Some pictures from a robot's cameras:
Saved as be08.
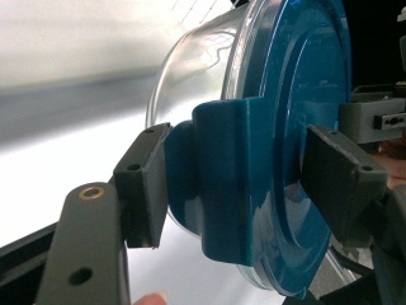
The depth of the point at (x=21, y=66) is 242 mm.
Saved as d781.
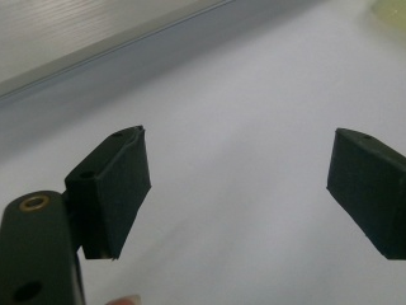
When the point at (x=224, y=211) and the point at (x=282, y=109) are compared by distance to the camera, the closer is the point at (x=224, y=211).
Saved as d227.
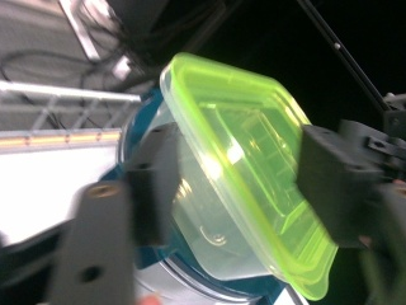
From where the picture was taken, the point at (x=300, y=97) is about 1301 mm away.
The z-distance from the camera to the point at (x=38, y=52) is 1482 mm.
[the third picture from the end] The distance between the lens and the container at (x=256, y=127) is 91 mm.
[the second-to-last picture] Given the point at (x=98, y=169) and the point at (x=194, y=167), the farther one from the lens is the point at (x=194, y=167).
